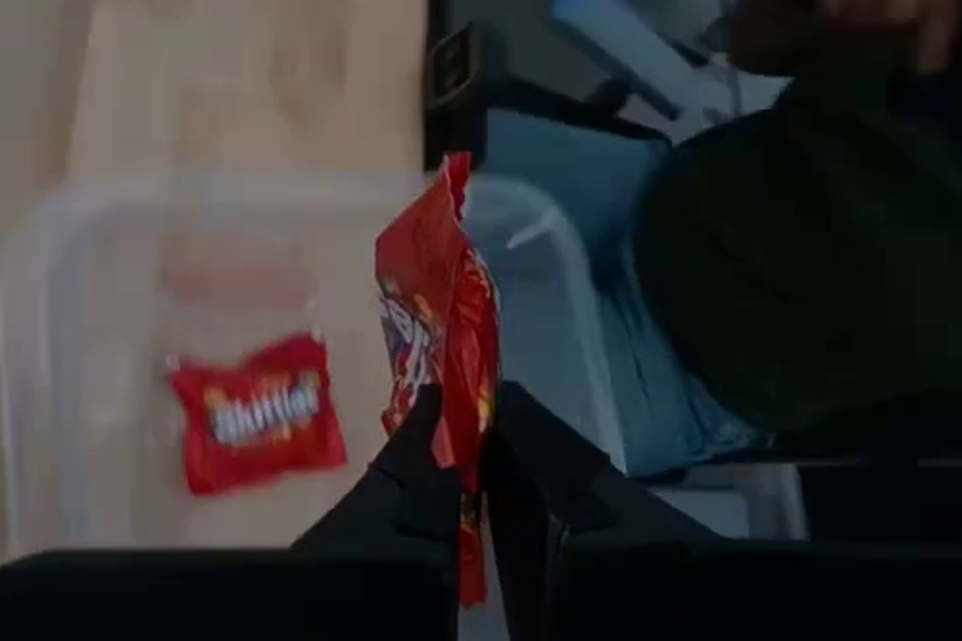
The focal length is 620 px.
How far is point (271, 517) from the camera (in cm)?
30.8
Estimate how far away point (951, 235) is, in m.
0.473
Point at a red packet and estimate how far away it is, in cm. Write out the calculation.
Position in the image: (262, 436)
Edge pixels: (187, 429), (330, 398)
Size in pixels = √((330 − 187)² + (429 − 398)²) = 146 px
Physical size ≈ 7.1 cm
Depth = focal length × physical size / size in pixels = 620 × 7.1 / 146 = 30.2 cm
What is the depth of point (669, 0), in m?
2.002
